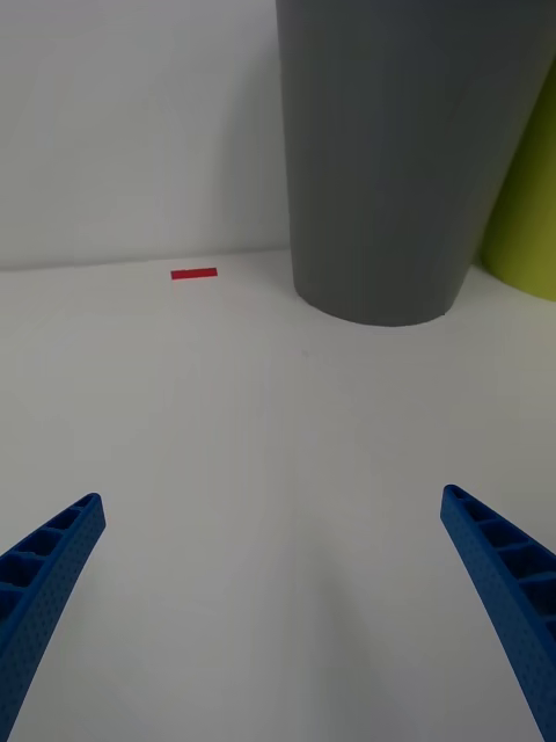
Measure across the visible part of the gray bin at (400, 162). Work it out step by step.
True size: about 16.5 cm
Edge pixels: (286, 163), (509, 163)
Size in the image = 509 - 286 = 223 px
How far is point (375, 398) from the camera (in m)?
0.313
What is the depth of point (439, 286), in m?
0.374
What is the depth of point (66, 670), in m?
0.179
